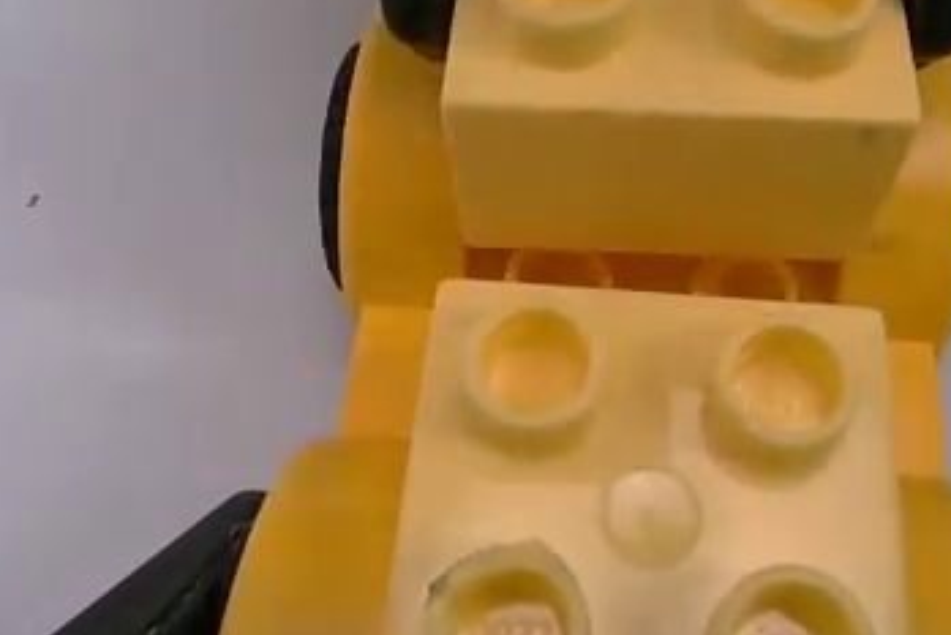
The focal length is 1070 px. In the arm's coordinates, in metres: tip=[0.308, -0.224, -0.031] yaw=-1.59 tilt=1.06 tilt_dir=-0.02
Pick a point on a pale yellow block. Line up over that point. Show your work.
Pale yellow block: at (649, 524)
Spot straight below the gripper: (617, 557)
Offset right in the picture ~ 0.002 m
Offset up in the picture ~ -0.006 m (as if seen from straight overhead; perspective puts the point's pixel above the landing spot)
Picture right, in the arm's axes = (cos(yaw), sin(yaw)) = (cos(-1.59), sin(-1.59)) = (-0.019, -1.000)
Picture up, in the arm's axes = (-sin(yaw), cos(yaw)) = (1.000, -0.019)
Move = offset right * picture right + offset up * picture up = 0.002 * (-0.019, -1.000) + (-0.006) * (1.000, -0.019) = (-0.006, -0.002) m
Target = tip + move = (0.308, -0.224) + (-0.006, -0.002) = (0.302, -0.226) m
Distance to move = sqrt((-0.006)**2 + (-0.002)**2) = 0.006 m
Lined up already (within 0.02 m)? 0.006 < 0.02, so yes
